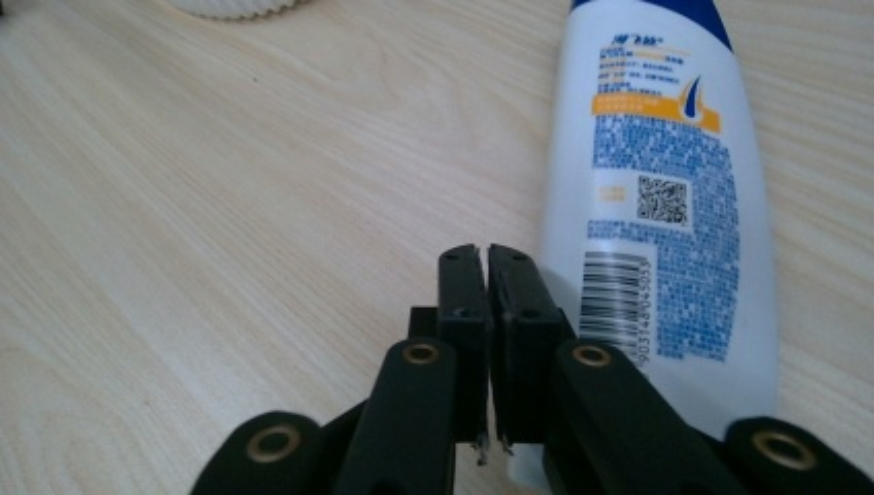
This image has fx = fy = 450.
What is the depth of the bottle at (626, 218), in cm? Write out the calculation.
Physical span ≈ 6.0 cm
Edges: (543, 218), (767, 218)
Apparent span = 767 - 543 = 224 px
Distance from the camera = focal length × physical span / apparent span = 450 × 6.0 / 224 = 12.1 cm
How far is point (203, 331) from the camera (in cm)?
15.3
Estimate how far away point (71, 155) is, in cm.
20.0
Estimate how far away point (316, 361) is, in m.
0.142
